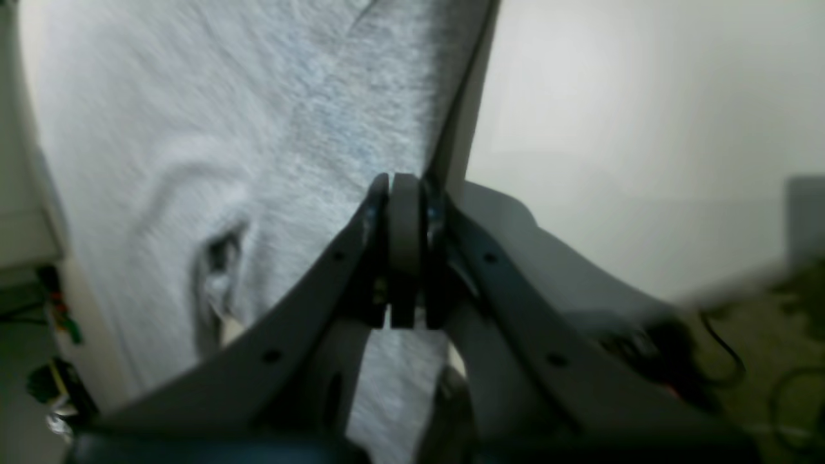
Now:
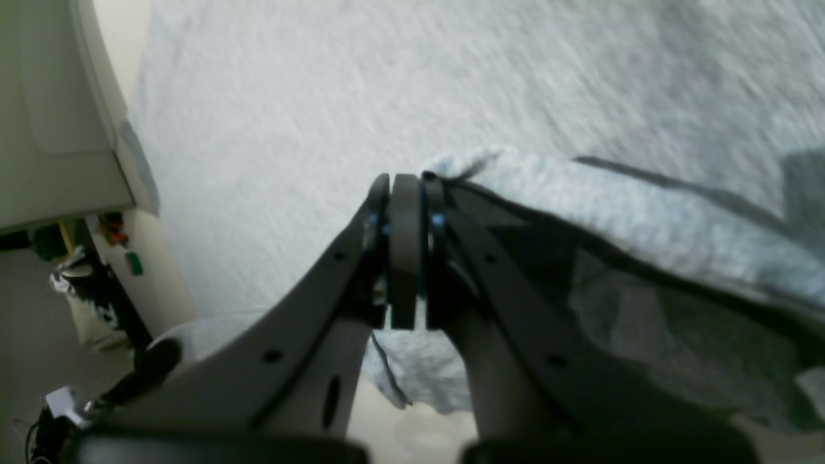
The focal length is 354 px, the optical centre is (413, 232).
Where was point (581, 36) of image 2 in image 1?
out of view
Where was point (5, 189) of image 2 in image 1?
out of view
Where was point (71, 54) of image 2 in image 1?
out of view
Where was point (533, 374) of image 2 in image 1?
on the gripper
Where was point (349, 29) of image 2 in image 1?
out of view
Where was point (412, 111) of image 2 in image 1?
out of view
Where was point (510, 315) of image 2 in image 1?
on the gripper
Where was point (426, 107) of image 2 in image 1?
out of view
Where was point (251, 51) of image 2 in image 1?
out of view
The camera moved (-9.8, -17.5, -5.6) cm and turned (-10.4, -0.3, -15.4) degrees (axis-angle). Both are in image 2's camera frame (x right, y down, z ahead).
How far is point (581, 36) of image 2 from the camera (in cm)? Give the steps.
In image 1: out of view, so can't triangulate
Estimated depth ≈ 12.0 cm
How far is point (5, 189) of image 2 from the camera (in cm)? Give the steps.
In image 1: out of view, so can't triangulate
Estimated depth ≈ 49.6 cm
